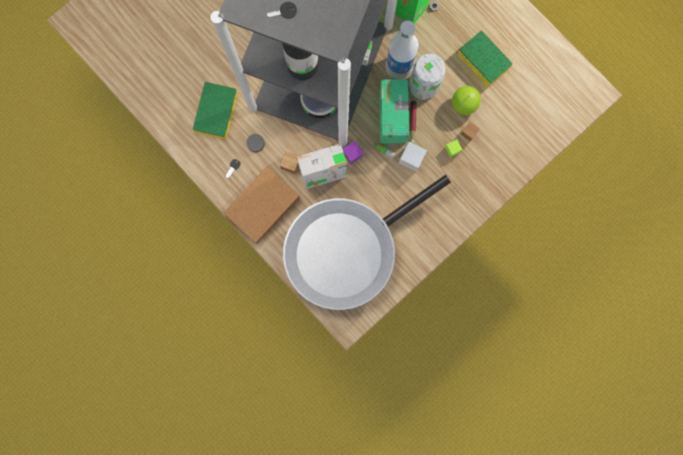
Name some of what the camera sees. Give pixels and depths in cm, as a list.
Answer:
- cube (352,152): 170.2 cm
- sponge (484,58): 172.8 cm

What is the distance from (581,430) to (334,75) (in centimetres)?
148.9

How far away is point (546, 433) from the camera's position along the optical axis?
7.814 feet

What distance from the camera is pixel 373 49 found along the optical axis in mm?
1759

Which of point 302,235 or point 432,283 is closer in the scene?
point 302,235

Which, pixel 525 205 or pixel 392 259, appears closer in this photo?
pixel 392 259

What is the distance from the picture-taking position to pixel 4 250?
2449 mm

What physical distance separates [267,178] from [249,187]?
44 millimetres

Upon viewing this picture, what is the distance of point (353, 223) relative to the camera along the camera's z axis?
1712 millimetres

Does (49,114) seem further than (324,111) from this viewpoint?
Yes

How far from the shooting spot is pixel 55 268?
2.442 meters

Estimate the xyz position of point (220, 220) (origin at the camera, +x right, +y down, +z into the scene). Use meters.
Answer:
(-0.386, -0.022, 2.463)

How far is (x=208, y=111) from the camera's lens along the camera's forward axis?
171.7 cm

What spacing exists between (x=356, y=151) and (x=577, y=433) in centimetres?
125.9

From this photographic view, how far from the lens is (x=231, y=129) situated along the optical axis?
5.716ft

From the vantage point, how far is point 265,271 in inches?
96.17

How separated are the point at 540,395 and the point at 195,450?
1.077 meters

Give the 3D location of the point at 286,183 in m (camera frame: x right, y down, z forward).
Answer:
(-0.121, -0.096, 1.694)
